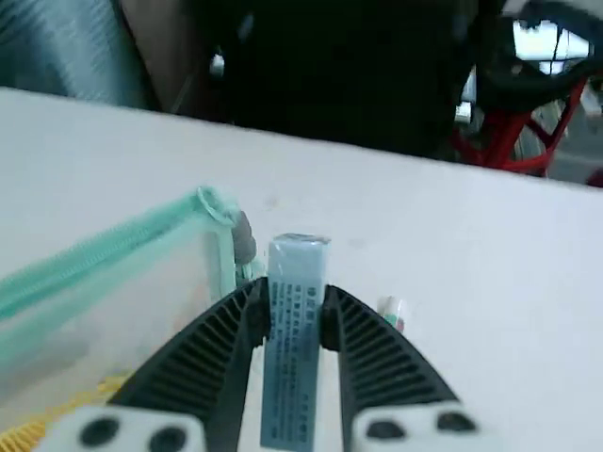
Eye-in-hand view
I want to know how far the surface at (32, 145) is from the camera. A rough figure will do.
~456 mm

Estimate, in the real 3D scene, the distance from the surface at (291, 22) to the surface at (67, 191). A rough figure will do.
~374 mm

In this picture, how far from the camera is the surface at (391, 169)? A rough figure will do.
~479 mm

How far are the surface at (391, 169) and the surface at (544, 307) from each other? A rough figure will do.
~205 mm

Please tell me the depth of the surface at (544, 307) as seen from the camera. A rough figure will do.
~395 mm

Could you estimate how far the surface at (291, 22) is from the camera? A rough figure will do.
~598 mm

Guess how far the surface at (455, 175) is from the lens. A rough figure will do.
~482 mm

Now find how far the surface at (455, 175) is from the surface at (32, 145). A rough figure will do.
~464 mm

